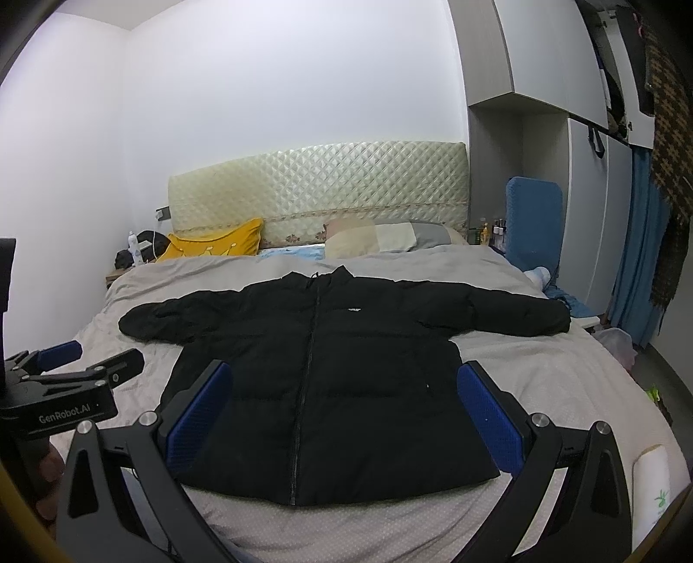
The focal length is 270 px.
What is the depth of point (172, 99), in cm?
114.4
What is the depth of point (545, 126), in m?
0.894
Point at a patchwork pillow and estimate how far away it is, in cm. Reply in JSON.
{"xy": [350, 237], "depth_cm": 118.4}
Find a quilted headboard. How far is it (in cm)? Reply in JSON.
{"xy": [297, 190], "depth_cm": 134.5}
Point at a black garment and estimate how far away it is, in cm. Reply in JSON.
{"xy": [345, 407], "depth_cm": 37.1}
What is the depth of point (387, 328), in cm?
58.9
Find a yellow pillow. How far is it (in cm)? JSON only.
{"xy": [241, 241], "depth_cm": 124.0}
